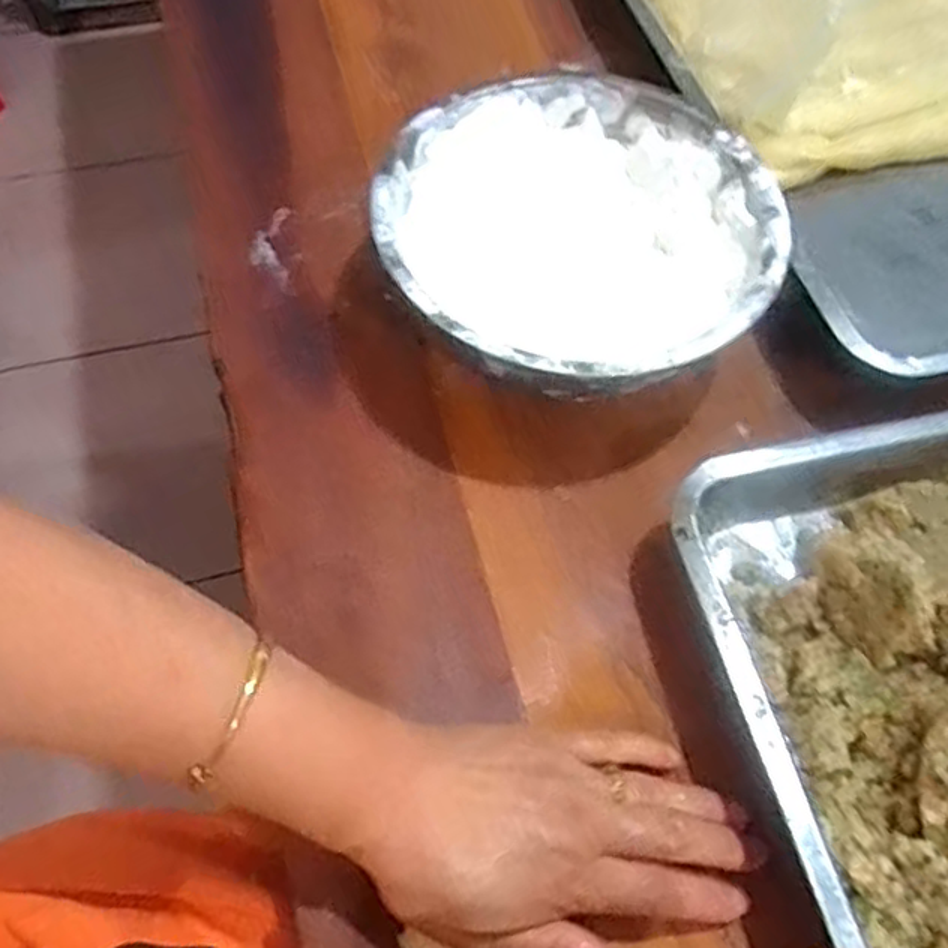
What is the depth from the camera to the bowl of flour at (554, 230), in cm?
50.9
